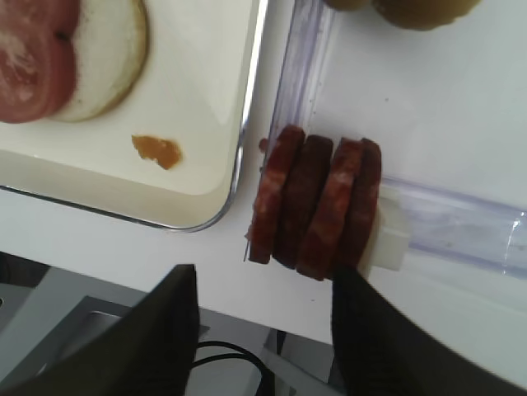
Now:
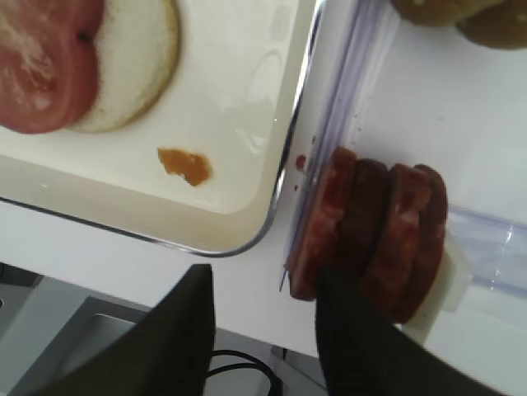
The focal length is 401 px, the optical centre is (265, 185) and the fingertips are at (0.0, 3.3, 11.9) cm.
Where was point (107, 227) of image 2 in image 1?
[89, 208]
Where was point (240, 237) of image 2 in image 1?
[207, 214]
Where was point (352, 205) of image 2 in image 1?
[296, 172]
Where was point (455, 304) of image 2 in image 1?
[398, 263]
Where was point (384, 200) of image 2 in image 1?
[324, 167]
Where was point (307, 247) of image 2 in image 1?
[256, 209]
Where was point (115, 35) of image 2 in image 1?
[90, 34]
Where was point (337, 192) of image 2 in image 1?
[280, 159]
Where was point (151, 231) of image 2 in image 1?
[129, 212]
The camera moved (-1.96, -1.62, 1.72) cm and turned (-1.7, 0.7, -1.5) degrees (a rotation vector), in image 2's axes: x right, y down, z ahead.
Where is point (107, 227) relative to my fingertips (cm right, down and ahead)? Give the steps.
Match in image 1: (89, 208)
Lens distortion: small
Without the rotation = (89, 208) rotated by (1.7, -0.7, 1.5) degrees = (83, 191)
Shift in y = 191 - 227 = -36 px
Pixels from centre = 191 - 185 = 6 px
Depth = (focal length · move down - pixels from centre · move ahead) / shift = (401 · (-1.62) - 6 · 1.72) / (-36) = (-649.62 - 10.32) / (-36) = -659.94 / (-36) = 18.3 cm
Right of the camera = (x - centre x) · depth / focal length = (107 - 265) · 18.3 / 401 = -7.2 cm
Down from the camera = (y - centre y) · depth / focal length = (227 - 185) · 18.3 / 401 = 1.9 cm
Offset = (right, down, depth) - fingertips = (-7.2, 1.9, 18.3) - (0.0, 3.3, 11.9) = (-7.2, -1.4, 6.4) cm
Would the fingertips close on that exact spot? no
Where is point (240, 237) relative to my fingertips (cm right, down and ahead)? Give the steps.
Match in image 1: (207, 214)
Lens distortion: small
Without the rotation = (207, 214) rotated by (1.7, -0.7, 1.5) degrees = (202, 201)
Shift in x = 202 - 240 = -38 px
Pixels from centre = 202 - 265 = -63 px
Depth = (focal length · move right - pixels from centre · move ahead) / shift = (401 · (-1.96) - (-63) · 1.72) / (-38) = (-785.96 - (-108.36)) / (-38) = -677.6 / (-38) = 17.8 cm
Right of the camera = (x - centre x) · depth / focal length = (240 - 265) · 17.8 / 401 = -1.1 cm
Down from the camera = (y - centre y) · depth / focal length = (237 - 185) · 17.8 / 401 = 2.3 cm
Offset = (right, down, depth) - fingertips = (-1.1, 2.3, 17.8) - (0.0, 3.3, 11.9) = (-1.1, -1.0, 5.9) cm
Would the fingertips close on that exact spot? no
